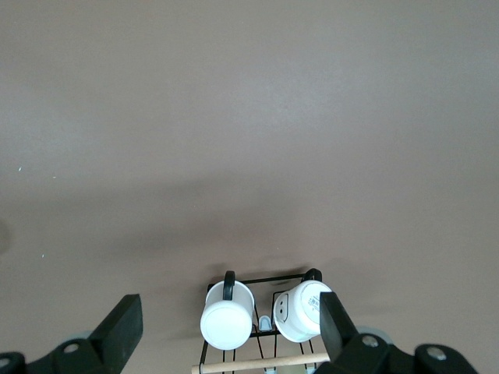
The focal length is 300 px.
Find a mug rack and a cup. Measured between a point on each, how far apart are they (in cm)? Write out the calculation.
Mug rack: at (310, 358), depth ≈ 51.8 cm
Cup: at (228, 313), depth ≈ 50.2 cm
Gap across the image ≈ 16.6 cm
Depth gap = 51.8 − 50.2 = 1.6 cm
Straight-line distance = √(gap across the image² + depth gap²) = √(16.6² + 1.6²) = 16.7 cm
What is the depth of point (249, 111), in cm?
57.9
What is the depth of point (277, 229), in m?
0.625
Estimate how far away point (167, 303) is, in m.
0.656
